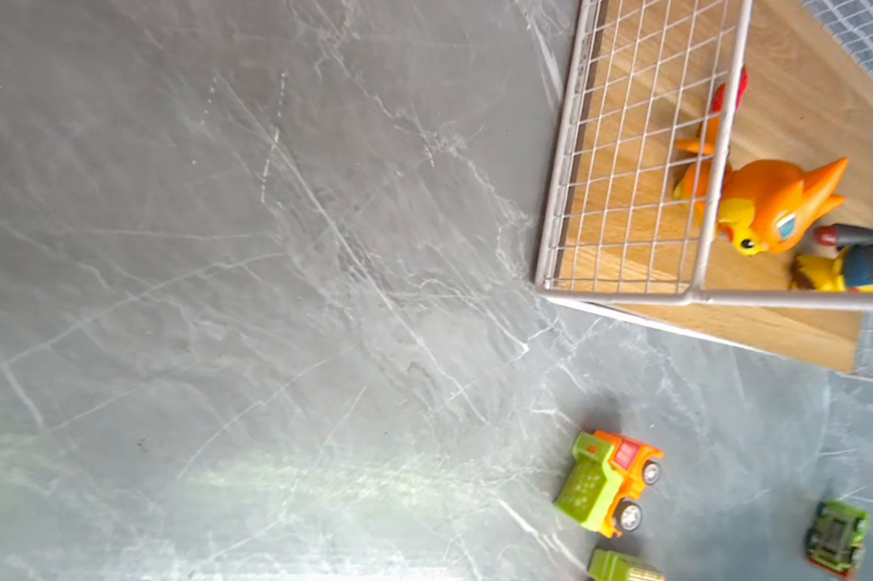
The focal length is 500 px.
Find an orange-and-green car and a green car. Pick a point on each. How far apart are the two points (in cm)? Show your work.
Orange-and-green car: pixel (618, 464), depth ≈ 23.3 cm
Green car: pixel (843, 522), depth ≈ 37.9 cm
Difference across the image ≈ 22.4 cm
Depth difference = 37.9 - 23.3 = 14.6 cm
Total distance = sqrt(difference across the image^2 + depth difference^2) = sqrt(22.4^2 + 14.6^2) = 26.7 cm
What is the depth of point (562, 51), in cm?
22.2
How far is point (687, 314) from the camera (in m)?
0.265
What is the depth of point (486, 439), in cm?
22.1
